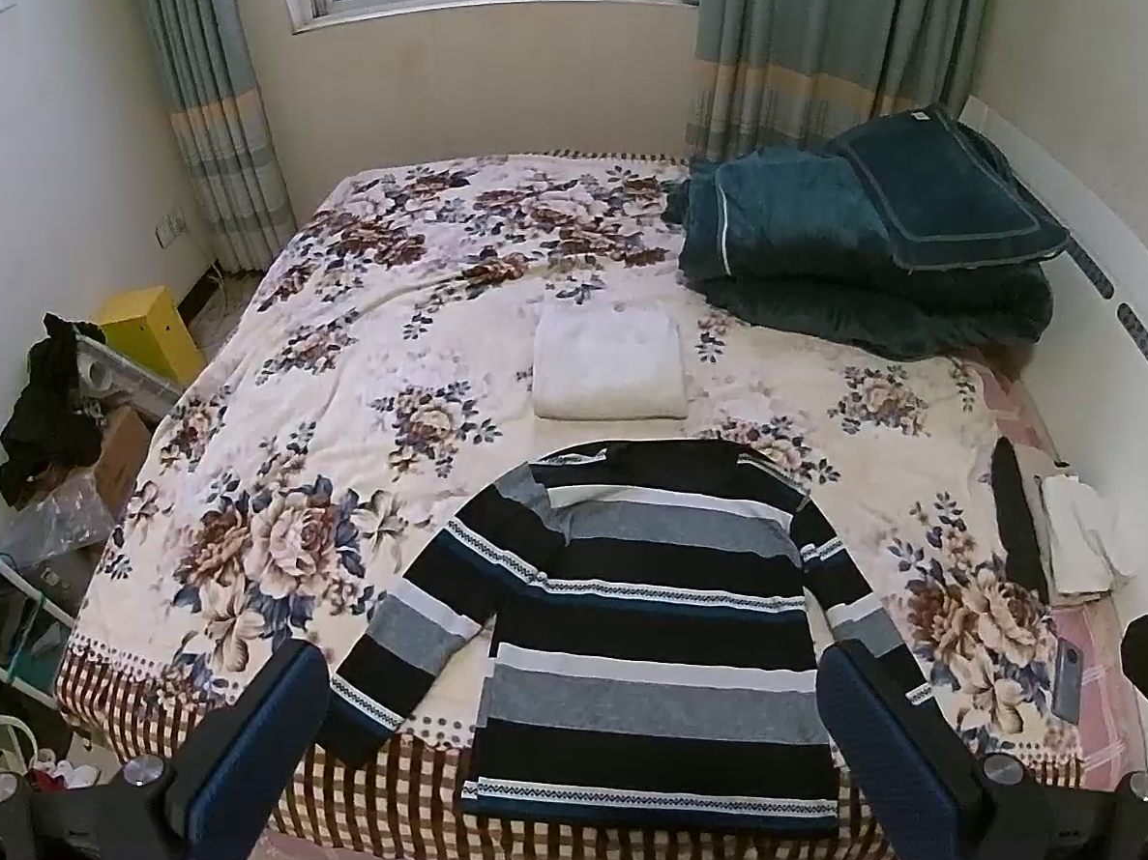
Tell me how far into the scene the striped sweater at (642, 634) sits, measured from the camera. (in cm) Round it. around 70 centimeters
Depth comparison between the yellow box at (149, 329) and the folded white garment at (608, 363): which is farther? the yellow box
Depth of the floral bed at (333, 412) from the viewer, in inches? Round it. around 37 inches
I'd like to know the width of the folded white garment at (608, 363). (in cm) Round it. around 24 centimeters
